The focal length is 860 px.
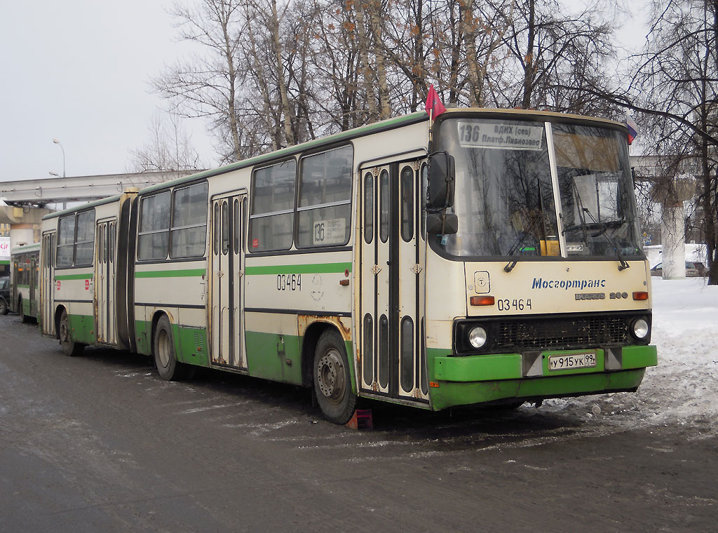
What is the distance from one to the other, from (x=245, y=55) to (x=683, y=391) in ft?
68.5

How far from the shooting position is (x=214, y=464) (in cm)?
731

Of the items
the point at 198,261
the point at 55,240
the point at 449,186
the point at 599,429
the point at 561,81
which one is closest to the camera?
the point at 449,186

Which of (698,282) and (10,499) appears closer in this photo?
(10,499)

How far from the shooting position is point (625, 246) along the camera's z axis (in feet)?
26.5

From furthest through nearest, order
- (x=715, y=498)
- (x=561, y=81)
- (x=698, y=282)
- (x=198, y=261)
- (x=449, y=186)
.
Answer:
(x=698, y=282) → (x=561, y=81) → (x=198, y=261) → (x=449, y=186) → (x=715, y=498)

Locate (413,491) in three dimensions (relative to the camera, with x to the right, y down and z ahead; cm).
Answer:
(39, 163, 625)

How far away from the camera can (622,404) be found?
32.2 ft

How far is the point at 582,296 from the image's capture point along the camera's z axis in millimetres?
7742

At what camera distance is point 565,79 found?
1541 cm

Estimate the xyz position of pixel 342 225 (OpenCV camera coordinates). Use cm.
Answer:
(-17, -42, 891)

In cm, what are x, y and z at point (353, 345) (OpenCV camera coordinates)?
(-6, 79, 858)

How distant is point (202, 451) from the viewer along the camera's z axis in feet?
25.8

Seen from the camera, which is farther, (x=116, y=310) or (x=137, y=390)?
(x=116, y=310)

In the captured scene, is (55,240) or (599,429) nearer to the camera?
(599,429)

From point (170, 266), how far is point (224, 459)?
20.0 feet

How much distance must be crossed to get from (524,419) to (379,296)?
2.26 metres

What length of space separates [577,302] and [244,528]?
3.78 metres

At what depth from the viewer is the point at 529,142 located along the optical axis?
7816 mm

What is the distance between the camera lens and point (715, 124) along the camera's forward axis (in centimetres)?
1472

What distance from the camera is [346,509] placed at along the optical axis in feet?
19.0

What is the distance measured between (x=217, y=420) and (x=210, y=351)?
7.47ft

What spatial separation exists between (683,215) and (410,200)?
1029 centimetres
